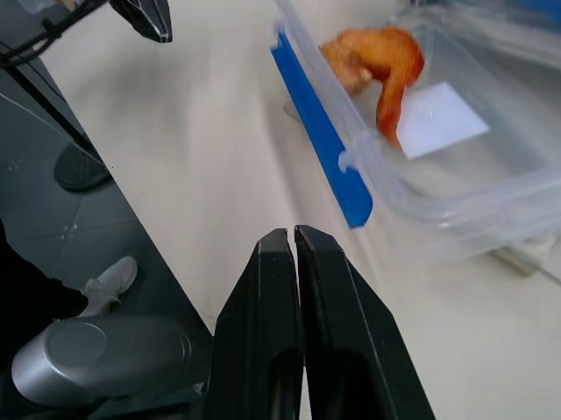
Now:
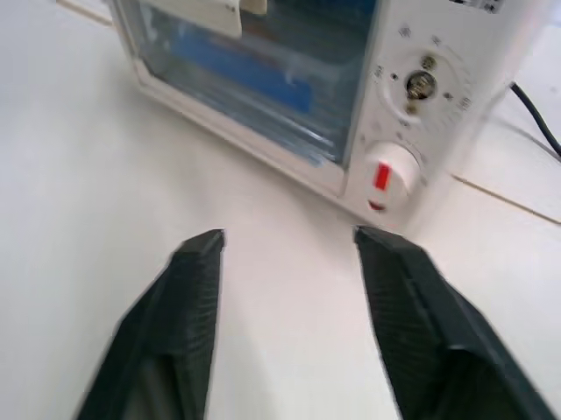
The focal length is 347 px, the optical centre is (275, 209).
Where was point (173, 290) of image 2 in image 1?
on the gripper
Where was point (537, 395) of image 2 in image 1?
on the gripper
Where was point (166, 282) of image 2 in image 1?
on the gripper
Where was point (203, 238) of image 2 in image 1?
on the gripper
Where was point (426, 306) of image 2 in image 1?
on the gripper
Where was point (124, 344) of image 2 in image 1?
on the gripper
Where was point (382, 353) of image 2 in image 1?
on the gripper
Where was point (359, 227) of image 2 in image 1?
on the gripper
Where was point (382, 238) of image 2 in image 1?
on the gripper
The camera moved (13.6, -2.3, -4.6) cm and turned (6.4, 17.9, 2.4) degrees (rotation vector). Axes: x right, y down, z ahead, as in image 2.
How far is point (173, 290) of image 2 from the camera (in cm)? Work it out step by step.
In image 1: it moves with the camera, so can't triangulate
Estimated depth ≈ 6.7 cm
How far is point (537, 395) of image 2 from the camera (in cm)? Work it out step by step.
In image 1: it moves with the camera, so can't triangulate
Estimated depth ≈ 5.5 cm
